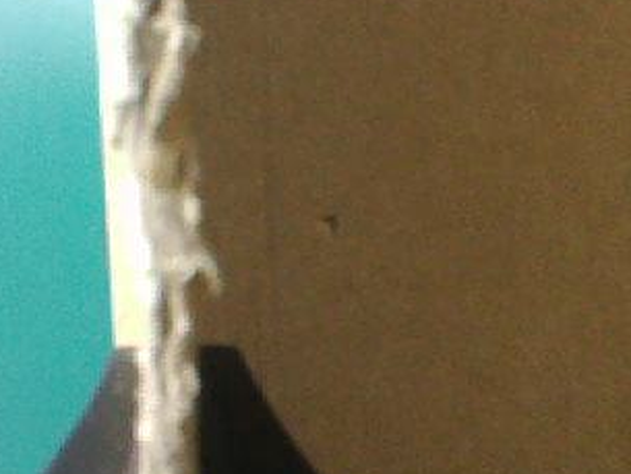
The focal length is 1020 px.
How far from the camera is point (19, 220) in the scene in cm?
55.5

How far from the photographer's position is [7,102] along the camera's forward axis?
552 mm

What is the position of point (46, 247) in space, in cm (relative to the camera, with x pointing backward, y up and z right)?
(-53.6, -0.6, -14.3)

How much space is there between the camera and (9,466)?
0.592 metres

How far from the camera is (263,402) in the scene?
4.03 inches

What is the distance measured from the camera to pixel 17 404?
577 mm

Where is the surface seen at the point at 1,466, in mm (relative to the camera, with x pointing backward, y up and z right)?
(-599, -136, -185)

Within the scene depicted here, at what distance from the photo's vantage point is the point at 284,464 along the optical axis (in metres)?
0.091

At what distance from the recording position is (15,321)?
56.9 centimetres

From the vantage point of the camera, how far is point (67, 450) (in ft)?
0.299
